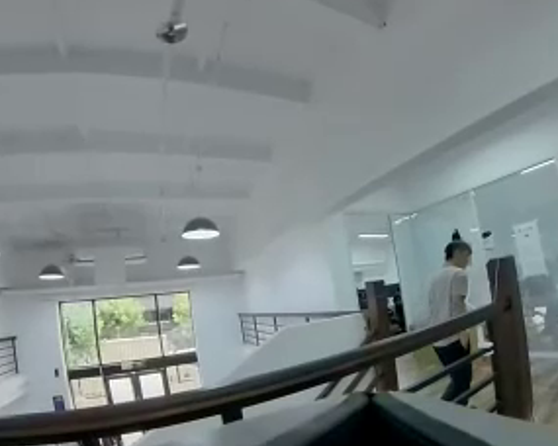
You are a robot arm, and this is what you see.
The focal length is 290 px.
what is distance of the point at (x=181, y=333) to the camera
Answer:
I'd estimate 7284 mm.
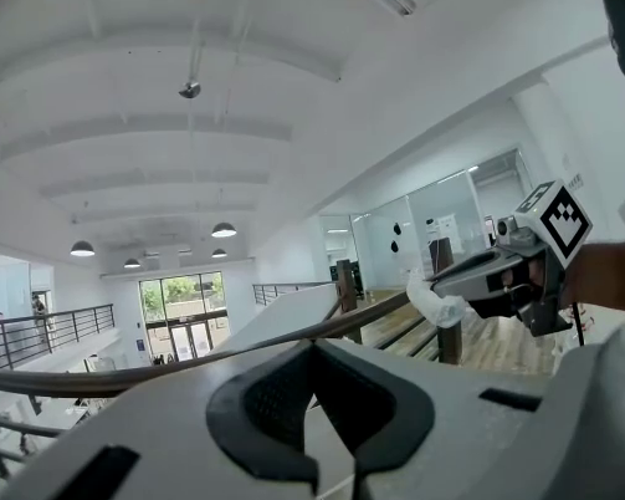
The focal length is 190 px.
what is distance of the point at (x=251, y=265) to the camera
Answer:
I'd estimate 7046 mm.
